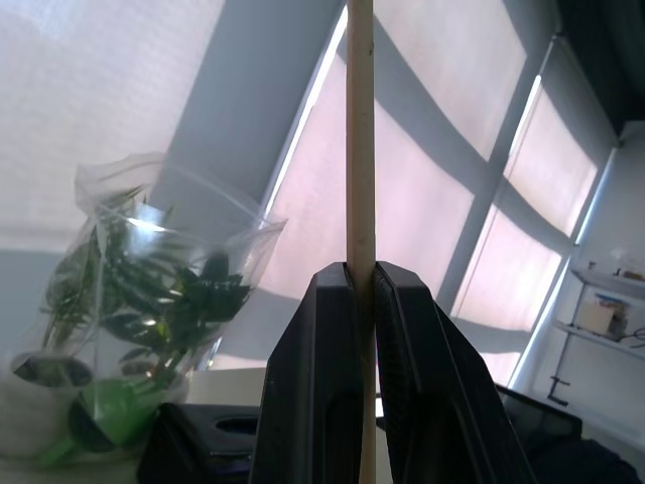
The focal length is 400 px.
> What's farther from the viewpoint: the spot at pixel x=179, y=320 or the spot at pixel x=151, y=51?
spot at pixel x=151, y=51
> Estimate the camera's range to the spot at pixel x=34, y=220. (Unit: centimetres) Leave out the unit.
68.2
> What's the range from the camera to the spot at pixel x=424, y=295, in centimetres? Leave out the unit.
7.5
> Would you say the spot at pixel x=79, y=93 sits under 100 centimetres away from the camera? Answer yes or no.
yes
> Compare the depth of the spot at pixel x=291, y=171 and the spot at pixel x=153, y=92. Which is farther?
spot at pixel x=291, y=171
